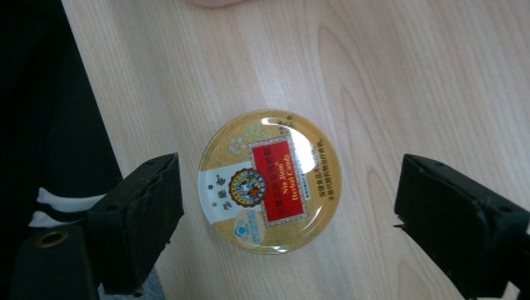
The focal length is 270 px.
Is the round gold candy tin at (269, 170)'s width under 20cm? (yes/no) Yes
